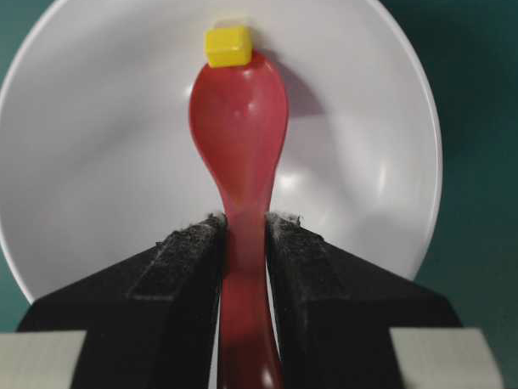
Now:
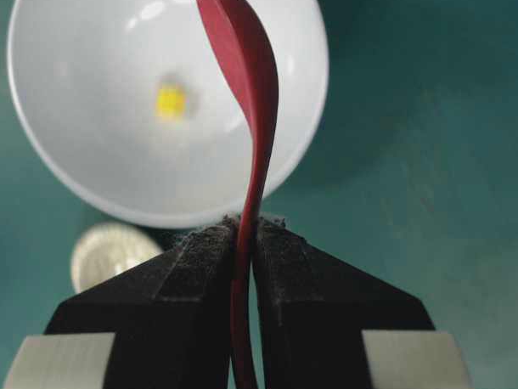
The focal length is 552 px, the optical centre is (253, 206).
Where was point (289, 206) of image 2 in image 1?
hidden
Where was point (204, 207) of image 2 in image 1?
hidden
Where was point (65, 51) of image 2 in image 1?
[78, 133]
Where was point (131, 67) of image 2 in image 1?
[162, 162]
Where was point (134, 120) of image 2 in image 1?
[158, 231]
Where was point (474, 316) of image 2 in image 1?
out of view
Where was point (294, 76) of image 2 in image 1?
[385, 192]
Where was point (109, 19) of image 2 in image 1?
[141, 99]
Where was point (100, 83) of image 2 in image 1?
[119, 179]
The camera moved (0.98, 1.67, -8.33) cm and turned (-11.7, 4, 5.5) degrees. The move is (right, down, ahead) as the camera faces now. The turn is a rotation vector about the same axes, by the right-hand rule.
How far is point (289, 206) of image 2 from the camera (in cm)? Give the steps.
In image 1: hidden, so can't triangulate
Depth ≈ 32.8 cm
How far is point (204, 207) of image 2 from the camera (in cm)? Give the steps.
In image 1: hidden, so can't triangulate
Depth ≈ 27.2 cm
